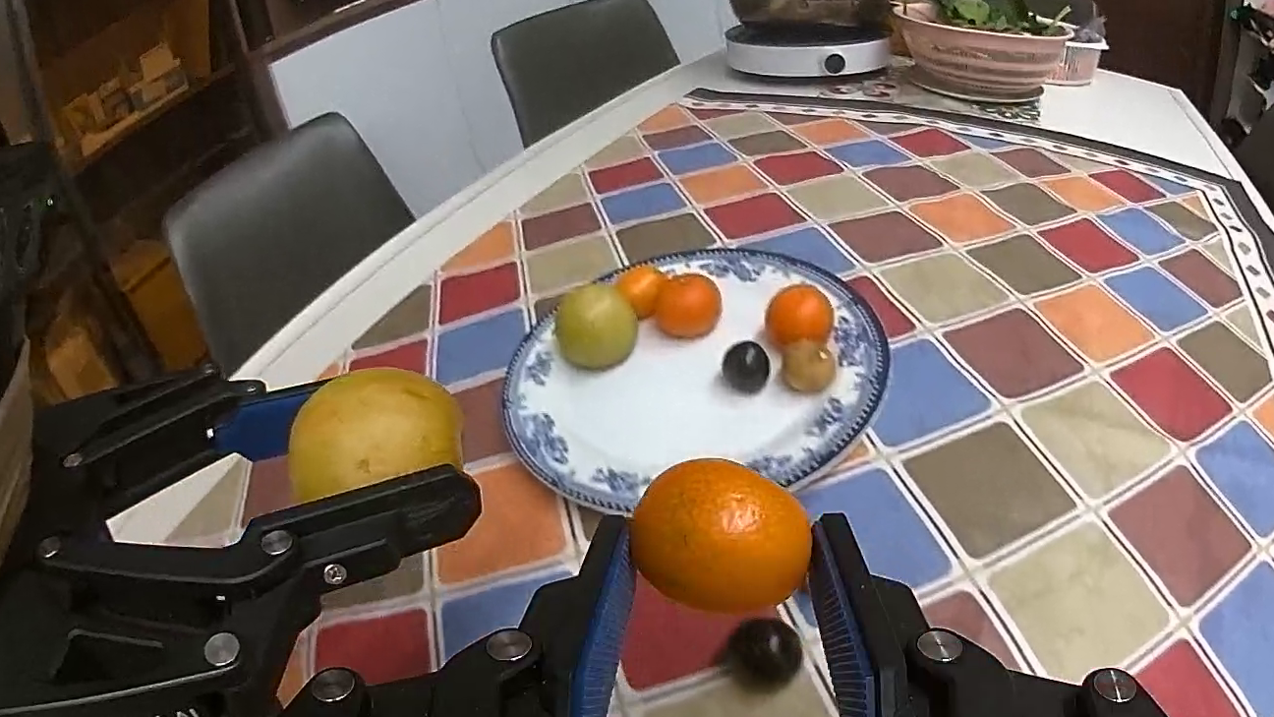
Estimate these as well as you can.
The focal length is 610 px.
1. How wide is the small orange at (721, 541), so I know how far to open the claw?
3.4 centimetres
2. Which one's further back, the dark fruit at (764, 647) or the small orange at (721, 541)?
The dark fruit
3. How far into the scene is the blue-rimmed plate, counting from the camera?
31.2 centimetres
